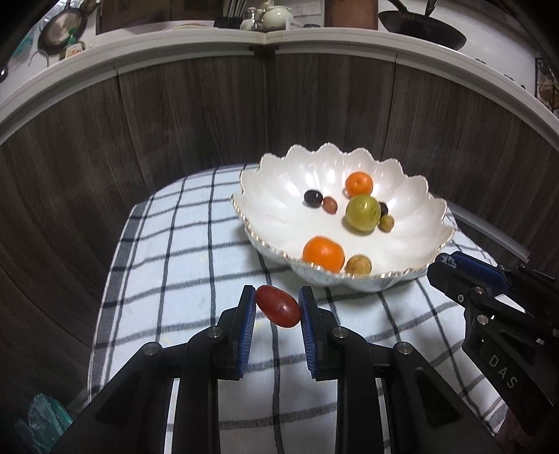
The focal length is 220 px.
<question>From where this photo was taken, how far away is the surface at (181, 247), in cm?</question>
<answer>Approximately 27.0 centimetres.</answer>
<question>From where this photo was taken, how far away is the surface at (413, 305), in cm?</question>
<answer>Approximately 19.9 centimetres.</answer>
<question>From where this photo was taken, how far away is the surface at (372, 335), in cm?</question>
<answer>Approximately 18.1 centimetres.</answer>
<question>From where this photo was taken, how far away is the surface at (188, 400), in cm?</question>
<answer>Approximately 4.1 centimetres.</answer>
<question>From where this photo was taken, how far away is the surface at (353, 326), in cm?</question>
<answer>Approximately 19.1 centimetres.</answer>
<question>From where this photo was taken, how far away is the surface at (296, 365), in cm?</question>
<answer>Approximately 16.6 centimetres.</answer>
